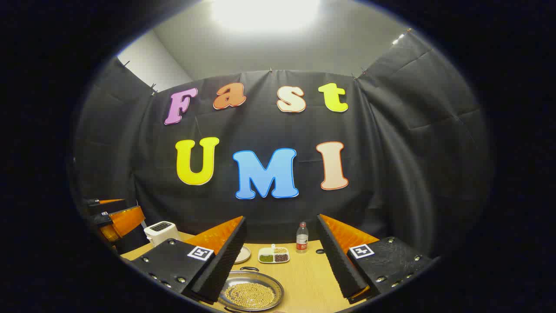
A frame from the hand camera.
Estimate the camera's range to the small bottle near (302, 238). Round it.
Around 58 centimeters
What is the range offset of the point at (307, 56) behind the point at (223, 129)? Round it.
Around 62 centimeters
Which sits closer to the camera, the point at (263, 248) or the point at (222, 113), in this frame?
The point at (263, 248)
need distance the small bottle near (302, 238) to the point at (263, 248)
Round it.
Around 24 centimeters
